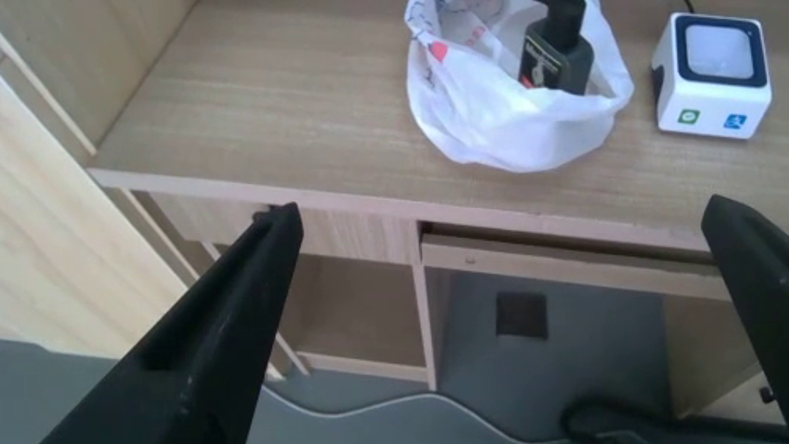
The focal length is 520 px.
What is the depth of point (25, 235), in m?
0.638
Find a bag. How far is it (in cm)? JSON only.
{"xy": [506, 126], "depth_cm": 43.1}
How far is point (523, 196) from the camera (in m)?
0.486
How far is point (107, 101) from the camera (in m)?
0.512
